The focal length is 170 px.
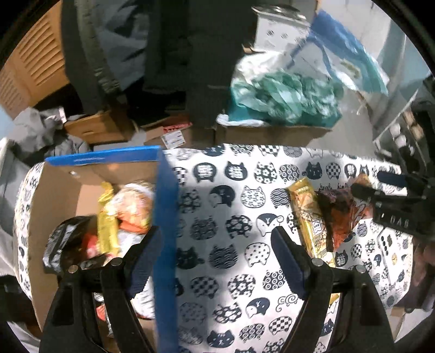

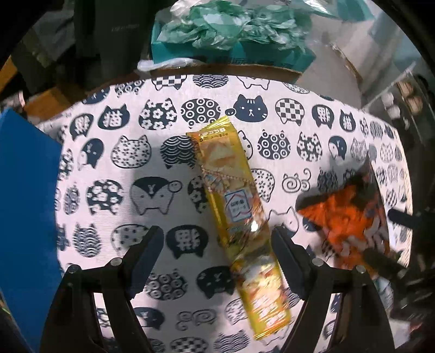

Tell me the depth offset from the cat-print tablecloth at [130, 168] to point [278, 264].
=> -0.023m.
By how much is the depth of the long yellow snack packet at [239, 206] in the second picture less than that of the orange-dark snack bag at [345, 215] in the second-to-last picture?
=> 0.062m.
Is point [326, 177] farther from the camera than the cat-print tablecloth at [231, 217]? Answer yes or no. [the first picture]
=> Yes.
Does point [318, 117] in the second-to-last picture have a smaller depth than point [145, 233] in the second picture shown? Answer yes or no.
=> No.
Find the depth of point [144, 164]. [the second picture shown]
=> 0.151m.
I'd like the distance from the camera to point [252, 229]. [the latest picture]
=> 0.127m.
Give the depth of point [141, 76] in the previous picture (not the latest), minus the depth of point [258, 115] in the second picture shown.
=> 0.205m.
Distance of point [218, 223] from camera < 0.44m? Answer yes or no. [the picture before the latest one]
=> Yes.
